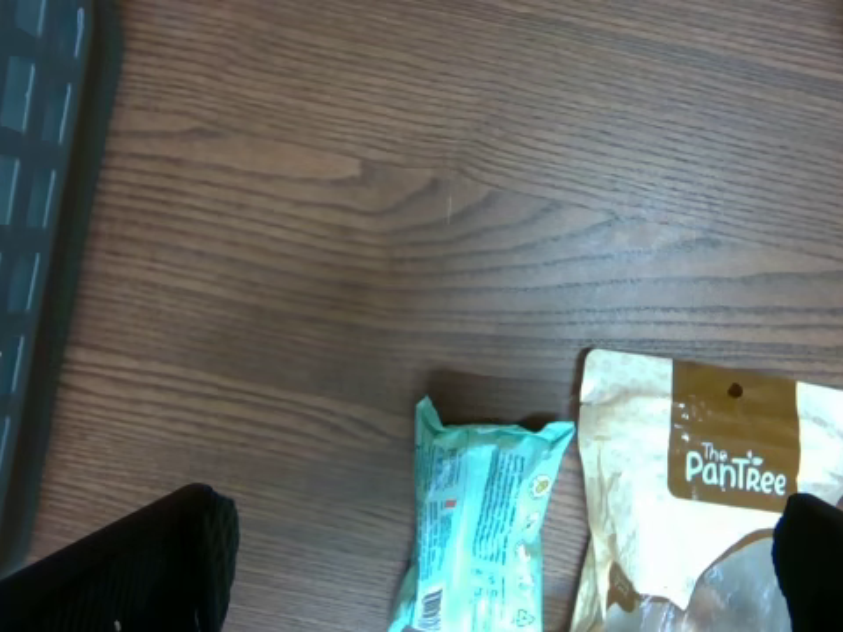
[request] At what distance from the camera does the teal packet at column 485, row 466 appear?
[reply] 26.7 centimetres
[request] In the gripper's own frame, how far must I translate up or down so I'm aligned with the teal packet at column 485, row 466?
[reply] down by 10.8 centimetres
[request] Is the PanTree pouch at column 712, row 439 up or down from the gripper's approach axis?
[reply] down
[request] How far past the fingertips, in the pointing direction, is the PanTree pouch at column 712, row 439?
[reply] 15.1 centimetres
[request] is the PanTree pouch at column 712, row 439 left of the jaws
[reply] no
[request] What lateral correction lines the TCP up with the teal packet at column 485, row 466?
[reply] left by 0.7 centimetres
